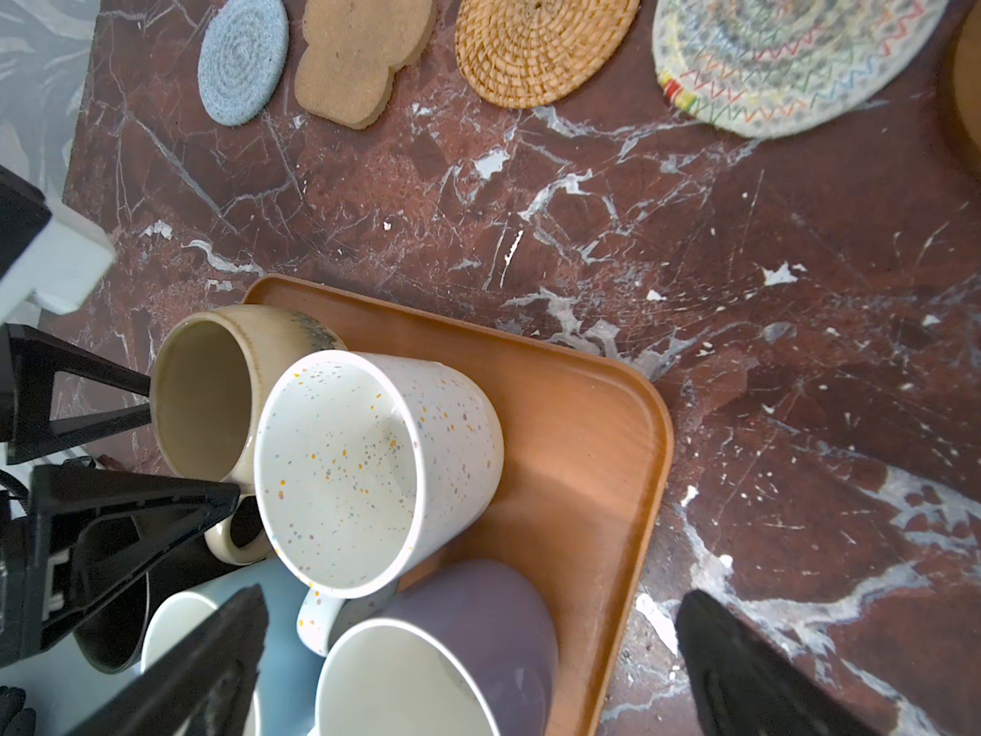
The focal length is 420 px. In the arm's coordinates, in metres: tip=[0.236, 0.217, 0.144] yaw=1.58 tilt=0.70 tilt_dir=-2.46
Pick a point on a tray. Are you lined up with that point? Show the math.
Tray: at (587, 433)
Spot straight below the gripper: (581, 491)
Gap right in the image ≈ 0.002 m
Gap up in the image ≈ 0.027 m
Image right, in the arm's axes = (cos(yaw), sin(yaw)) = (cos(1.58), sin(1.58)) = (-0.009, 1.000)
Image up, in the arm's axes = (-sin(yaw), cos(yaw)) = (-1.000, -0.009)
Move = gap right * image right + gap up * image up = 0.002 * (-0.009, 1.000) + 0.027 * (-1.000, -0.009) = (-0.027, 0.002) m
Target = tip + move = (0.236, 0.217) + (-0.027, 0.002) = (0.209, 0.219) m
Length of the move = sqrt((-0.027)^2 + 0.002^2) = 0.027 m
Lined up (within 0.02 m)? 0.027 >= 0.02, so no
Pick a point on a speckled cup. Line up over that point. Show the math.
Speckled cup: at (363, 471)
Spot straight below the gripper: (581, 491)
Gap right in the image ≈ -0.112 m
Gap up in the image ≈ 0.006 m
Image right, in the arm's axes = (cos(yaw), sin(yaw)) = (cos(1.58), sin(1.58)) = (-0.009, 1.000)
Image up, in the arm's axes = (-sin(yaw), cos(yaw)) = (-1.000, -0.009)
Move = gap right * image right + gap up * image up = -0.112 * (-0.009, 1.000) + 0.006 * (-1.000, -0.009) = (-0.005, -0.112) m
Target = tip + move = (0.236, 0.217) + (-0.005, -0.112) = (0.231, 0.105) m
Length of the move = sqrt((-0.005)^2 + (-0.112)^2) = 0.112 m
Lined up to begin with (within 0.02 m)? 0.112 >= 0.02, so no
